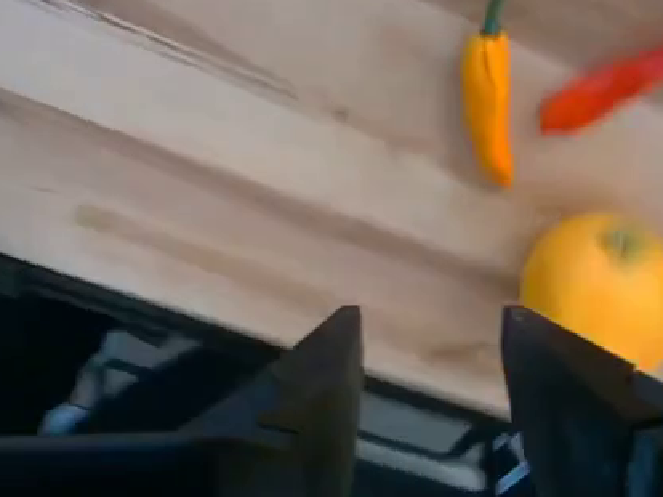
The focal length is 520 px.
If this image were rotated a full 360 degrees, on which side of the lemon would the small yellow-orange pepper at 487,92 be, left or right?
Left
Seen from the reverse side of a transparent slide of this photo, which side of the small yellow-orange pepper at 487,92 is the lemon on: right or left?
Left
